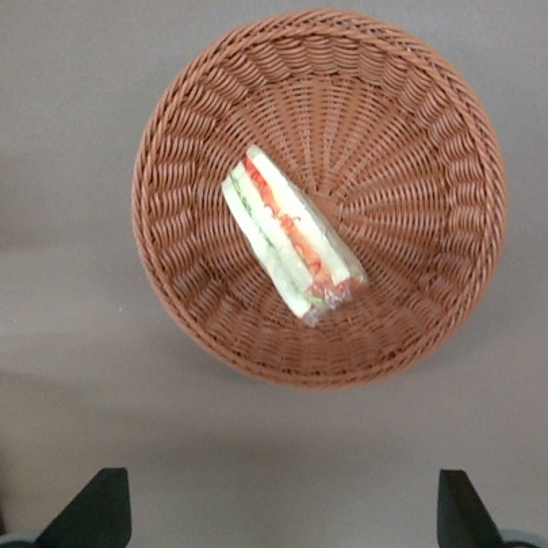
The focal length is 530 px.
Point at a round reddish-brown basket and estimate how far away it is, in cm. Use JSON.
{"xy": [433, 112], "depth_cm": 40.7}
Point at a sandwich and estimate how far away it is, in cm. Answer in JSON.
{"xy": [292, 234], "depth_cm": 37.1}
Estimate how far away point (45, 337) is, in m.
0.503
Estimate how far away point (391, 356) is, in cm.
44.8
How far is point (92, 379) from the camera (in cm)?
51.6
